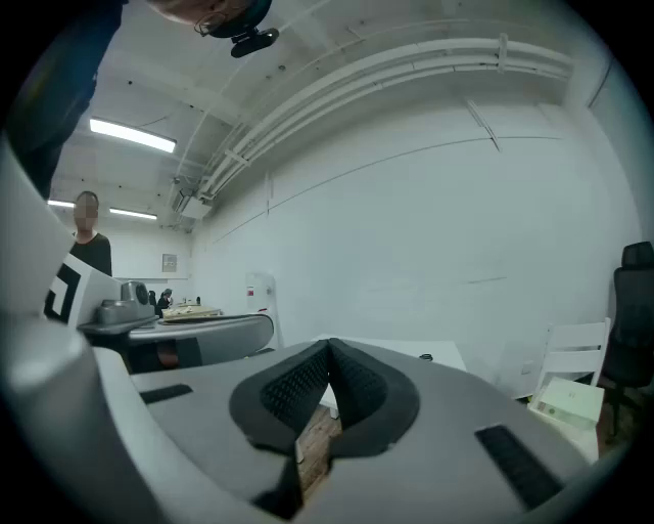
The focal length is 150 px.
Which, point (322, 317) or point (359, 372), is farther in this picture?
point (322, 317)

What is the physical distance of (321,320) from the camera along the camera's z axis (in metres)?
1.41

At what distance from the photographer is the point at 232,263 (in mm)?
2409

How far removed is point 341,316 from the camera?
130.9 centimetres

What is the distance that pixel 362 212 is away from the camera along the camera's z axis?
126.5 centimetres

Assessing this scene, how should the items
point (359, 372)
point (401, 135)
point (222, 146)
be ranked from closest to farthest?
point (359, 372) < point (401, 135) < point (222, 146)

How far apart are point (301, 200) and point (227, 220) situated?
195.0 cm

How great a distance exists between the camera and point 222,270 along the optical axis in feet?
8.68

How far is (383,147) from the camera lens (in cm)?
117.4

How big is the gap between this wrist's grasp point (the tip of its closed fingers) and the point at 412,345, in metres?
0.93

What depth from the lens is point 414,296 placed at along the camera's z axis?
1022 millimetres

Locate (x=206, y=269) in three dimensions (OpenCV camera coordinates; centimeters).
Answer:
(-292.4, 17.7, 314.7)

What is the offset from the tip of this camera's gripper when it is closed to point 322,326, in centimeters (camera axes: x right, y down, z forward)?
(-5.5, 56.2, 129.8)

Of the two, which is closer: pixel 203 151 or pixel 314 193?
pixel 314 193

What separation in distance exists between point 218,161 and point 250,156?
37.30 inches

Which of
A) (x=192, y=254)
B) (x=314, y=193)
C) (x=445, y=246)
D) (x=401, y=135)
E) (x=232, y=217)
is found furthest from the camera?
(x=192, y=254)

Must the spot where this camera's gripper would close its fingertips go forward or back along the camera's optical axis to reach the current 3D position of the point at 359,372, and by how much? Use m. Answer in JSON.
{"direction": "back", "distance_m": 0.031}

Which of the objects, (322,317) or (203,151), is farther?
(203,151)

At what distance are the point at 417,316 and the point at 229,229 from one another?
308.7 centimetres

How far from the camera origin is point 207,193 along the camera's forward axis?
225.1 centimetres

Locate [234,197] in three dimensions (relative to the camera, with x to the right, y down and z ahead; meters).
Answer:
(-1.800, -1.245, 2.557)

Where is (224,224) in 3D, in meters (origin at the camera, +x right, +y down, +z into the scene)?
(-2.085, -0.750, 2.698)

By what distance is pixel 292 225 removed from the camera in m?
1.68

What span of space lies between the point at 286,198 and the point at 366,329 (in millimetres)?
1663

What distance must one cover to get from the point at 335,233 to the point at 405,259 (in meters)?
0.64

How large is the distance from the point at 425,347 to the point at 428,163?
4.307ft

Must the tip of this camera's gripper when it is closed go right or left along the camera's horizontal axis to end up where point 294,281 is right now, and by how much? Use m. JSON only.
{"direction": "left", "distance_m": 0.357}
